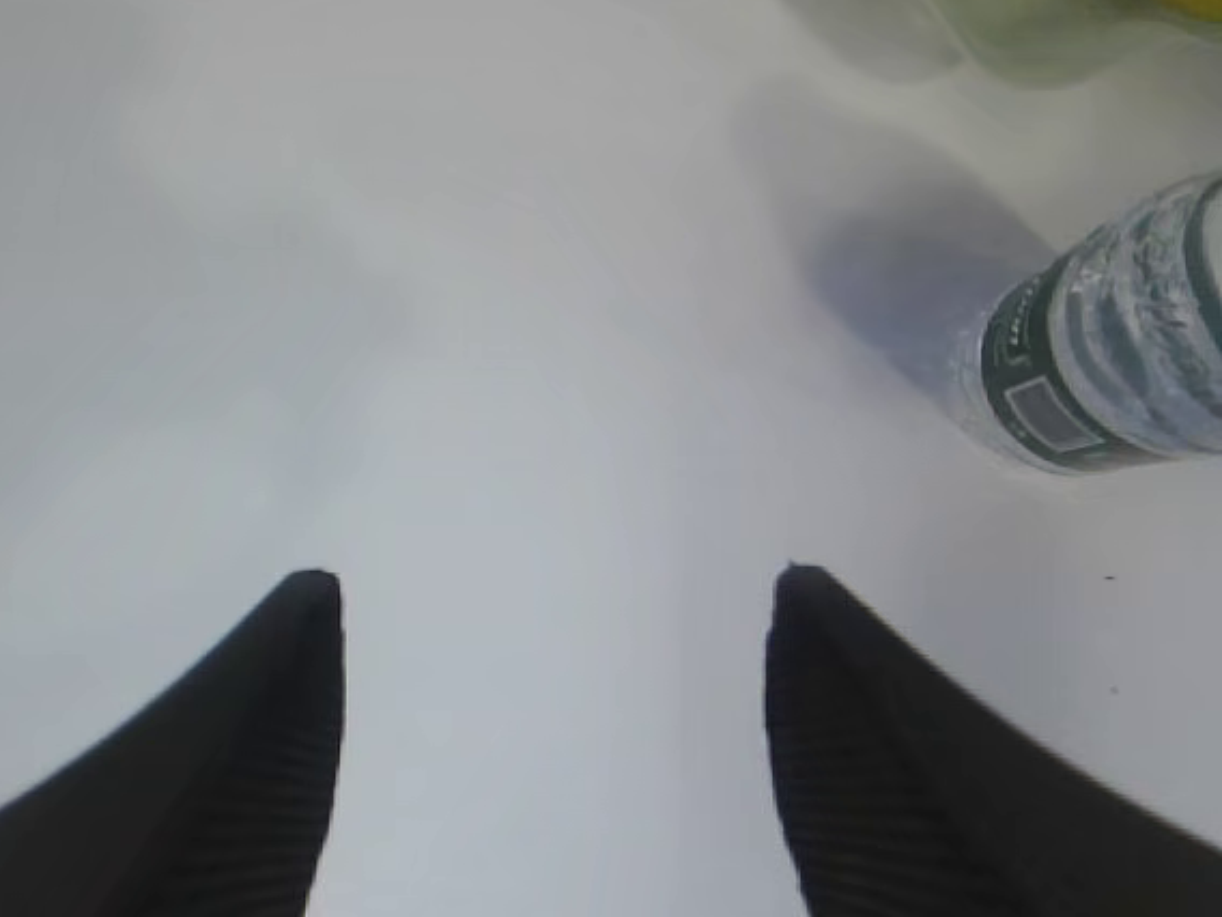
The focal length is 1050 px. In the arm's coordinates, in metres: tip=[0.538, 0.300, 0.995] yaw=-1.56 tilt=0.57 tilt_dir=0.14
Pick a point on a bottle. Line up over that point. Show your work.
Bottle: at (1096, 362)
Going straight down, the gripper lands at: (598, 604)
Error right in the image ~ 0.114 m
Error up in the image ~ 0.056 m
Image right, in the arm's axes = (cos(yaw), sin(yaw)) = (cos(-1.56), sin(-1.56)) = (0.011, -1.000)
Image up, in the arm's axes = (-sin(yaw), cos(yaw)) = (1.000, 0.011)
Move = error right * image right + error up * image up = 0.114 * (0.011, -1.000) + 0.056 * (1.000, 0.011) = (0.057, -0.113) m
Target = tip + move = (0.538, 0.300) + (0.057, -0.113) = (0.595, 0.187) m
Distance to move = sqrt(0.057**2 + (-0.113)**2) = 0.127 m
Lined up before the move (within 0.02 m)? 0.127 >= 0.02, so no
